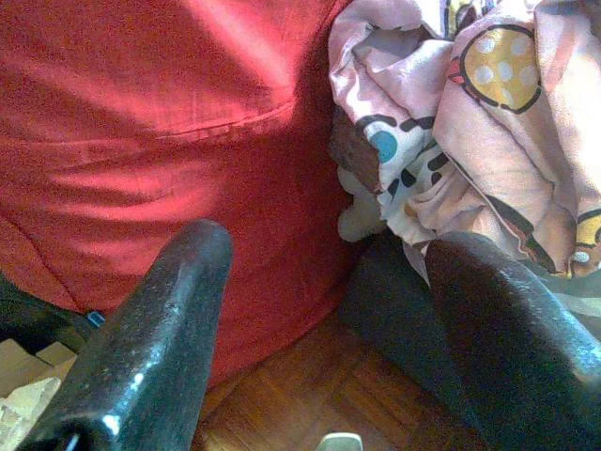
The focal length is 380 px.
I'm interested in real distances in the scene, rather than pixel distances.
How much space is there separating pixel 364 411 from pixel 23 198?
52.7cm

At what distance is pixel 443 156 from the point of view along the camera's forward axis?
1.046 ft

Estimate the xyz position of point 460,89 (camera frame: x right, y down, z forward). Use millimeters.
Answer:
(123, -103, 287)

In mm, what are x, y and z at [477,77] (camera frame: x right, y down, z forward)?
(134, -111, 282)

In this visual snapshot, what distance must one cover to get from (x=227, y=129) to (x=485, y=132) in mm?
193

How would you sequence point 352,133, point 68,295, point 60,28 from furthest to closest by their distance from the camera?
point 352,133 > point 68,295 > point 60,28

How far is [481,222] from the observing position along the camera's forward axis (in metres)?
0.290

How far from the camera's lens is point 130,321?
61 millimetres

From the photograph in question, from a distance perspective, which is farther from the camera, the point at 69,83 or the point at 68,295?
the point at 68,295

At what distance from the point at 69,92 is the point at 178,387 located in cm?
18.2

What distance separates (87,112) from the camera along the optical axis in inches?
7.92

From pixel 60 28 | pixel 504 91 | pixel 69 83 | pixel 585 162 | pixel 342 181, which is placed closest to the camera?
pixel 60 28

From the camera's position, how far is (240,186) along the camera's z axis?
375mm

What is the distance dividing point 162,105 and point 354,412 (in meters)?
0.521

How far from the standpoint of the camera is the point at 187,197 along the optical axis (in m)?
0.320

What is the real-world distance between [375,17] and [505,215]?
0.197 m

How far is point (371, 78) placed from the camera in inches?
13.04

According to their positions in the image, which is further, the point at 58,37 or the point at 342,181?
the point at 342,181

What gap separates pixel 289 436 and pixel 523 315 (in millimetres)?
565

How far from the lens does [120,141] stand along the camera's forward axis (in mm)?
228

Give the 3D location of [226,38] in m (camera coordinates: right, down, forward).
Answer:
(-0.042, -0.107, 0.217)

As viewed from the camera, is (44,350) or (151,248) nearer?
(151,248)

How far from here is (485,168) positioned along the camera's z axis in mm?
279
